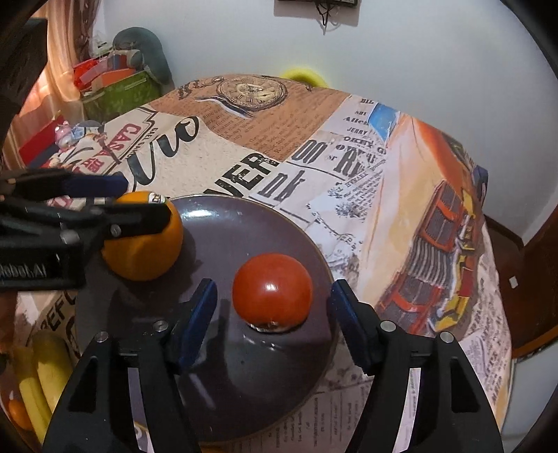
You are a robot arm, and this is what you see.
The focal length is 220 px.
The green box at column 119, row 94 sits 84.9 cm from the camera.
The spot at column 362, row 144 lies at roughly 26.4 cm from the camera.
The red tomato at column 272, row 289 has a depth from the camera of 10.8 cm.
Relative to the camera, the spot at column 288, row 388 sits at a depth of 10.2 cm.
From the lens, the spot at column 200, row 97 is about 31.7 cm away.
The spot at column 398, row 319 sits 13.5 cm from the camera.
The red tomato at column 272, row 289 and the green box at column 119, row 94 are 145.3 cm apart.
